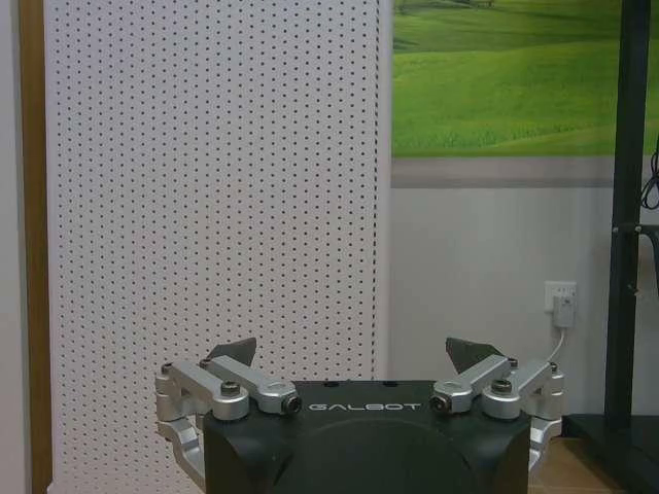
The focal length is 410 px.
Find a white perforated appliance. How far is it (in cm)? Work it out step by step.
Pixel: (207, 206)
Edge pixels: (49, 247), (380, 247)
Span in pixels = 380 - 49 = 331 px
Physical span: about 52.5 cm
Depth = focal length * physical span / span in pixels = 410 * 52.5 / 331 = 65.0 cm
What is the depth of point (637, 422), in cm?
102.6
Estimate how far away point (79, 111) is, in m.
0.63
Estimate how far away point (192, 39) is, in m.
0.61
